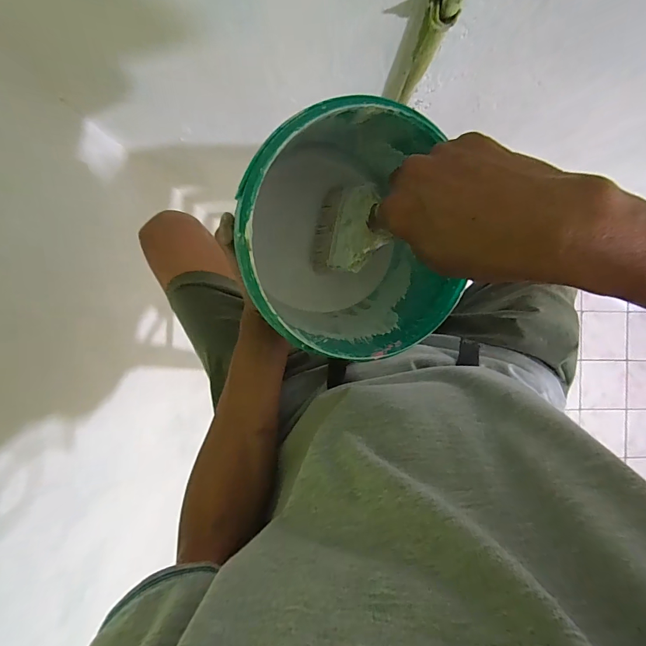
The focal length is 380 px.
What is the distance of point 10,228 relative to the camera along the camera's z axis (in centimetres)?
55.8

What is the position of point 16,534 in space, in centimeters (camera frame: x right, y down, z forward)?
(-43.8, 30.3, 59.6)

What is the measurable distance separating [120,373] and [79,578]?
1.218 ft

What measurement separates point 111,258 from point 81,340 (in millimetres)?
182

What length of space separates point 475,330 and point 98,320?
0.720m

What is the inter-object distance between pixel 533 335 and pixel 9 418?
718mm

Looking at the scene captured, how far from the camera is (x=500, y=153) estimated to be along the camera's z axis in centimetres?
18.8

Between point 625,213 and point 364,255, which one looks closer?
point 625,213

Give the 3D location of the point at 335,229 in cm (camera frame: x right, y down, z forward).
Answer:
(1.2, -8.1, 32.5)

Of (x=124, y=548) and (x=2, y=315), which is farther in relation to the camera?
(x=124, y=548)

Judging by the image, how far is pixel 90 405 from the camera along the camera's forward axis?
2.552ft

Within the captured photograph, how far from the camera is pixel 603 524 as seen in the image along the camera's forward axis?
0.628ft

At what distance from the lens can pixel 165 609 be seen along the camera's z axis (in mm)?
252

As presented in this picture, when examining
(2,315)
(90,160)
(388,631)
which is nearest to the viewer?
(388,631)

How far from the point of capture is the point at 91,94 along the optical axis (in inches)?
23.20

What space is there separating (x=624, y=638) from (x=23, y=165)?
767 mm

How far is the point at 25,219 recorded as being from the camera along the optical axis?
0.582 metres

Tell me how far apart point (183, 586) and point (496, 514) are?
0.209 m

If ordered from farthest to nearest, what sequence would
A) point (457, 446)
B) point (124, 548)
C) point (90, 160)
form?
point (124, 548) → point (90, 160) → point (457, 446)

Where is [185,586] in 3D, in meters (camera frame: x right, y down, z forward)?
(-0.089, 0.173, 0.267)

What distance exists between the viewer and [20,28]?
0.472m

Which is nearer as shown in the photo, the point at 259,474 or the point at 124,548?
the point at 259,474

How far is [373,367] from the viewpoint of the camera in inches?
16.40
